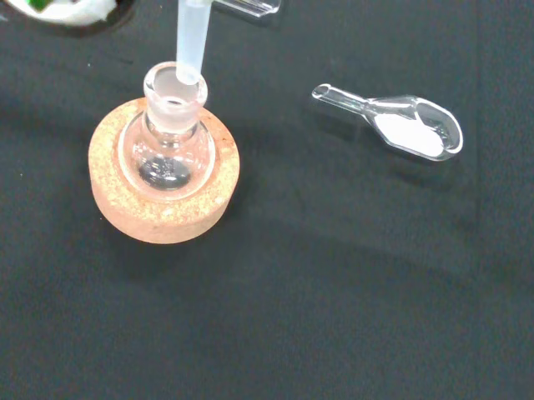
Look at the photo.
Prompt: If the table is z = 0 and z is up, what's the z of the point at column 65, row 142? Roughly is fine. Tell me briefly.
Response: Measured up from the table, the point at column 65, row 142 is at 0 cm.

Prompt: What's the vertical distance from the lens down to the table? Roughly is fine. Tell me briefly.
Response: The lens's height over the table is 27 cm.

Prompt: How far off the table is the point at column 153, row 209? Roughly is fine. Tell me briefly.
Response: Relative to the table, the height of the point at column 153, row 209 is 3 cm.

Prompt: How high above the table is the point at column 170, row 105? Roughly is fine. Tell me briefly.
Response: Relative to the table, the height of the point at column 170, row 105 is 9 cm.

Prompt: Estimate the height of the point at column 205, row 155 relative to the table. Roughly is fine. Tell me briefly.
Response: The point at column 205, row 155 is 4 cm above the table.

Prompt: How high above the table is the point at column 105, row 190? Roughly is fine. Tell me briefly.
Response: The point at column 105, row 190 is 3 cm above the table.

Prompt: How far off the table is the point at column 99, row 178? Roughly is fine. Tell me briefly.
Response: Measured up from the table, the point at column 99, row 178 is at 3 cm.

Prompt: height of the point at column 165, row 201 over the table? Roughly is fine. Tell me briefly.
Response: The point at column 165, row 201 is 3 cm above the table.

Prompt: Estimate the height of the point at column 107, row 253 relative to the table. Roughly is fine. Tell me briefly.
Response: Measured up from the table, the point at column 107, row 253 is at 0 cm.

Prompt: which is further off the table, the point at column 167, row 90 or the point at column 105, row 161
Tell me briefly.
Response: The one that's higher is the point at column 167, row 90.

